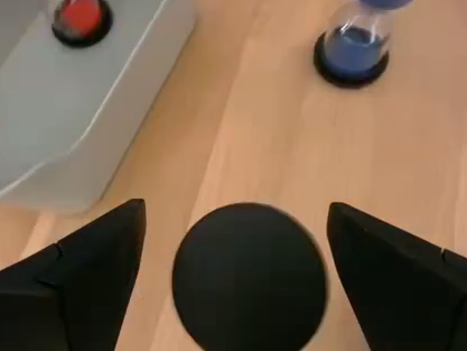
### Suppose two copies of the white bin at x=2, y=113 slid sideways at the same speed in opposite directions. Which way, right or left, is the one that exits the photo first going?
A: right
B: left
B

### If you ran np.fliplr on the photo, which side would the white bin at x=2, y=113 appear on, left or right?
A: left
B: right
B

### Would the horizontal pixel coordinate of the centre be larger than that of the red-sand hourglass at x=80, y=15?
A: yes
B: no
A

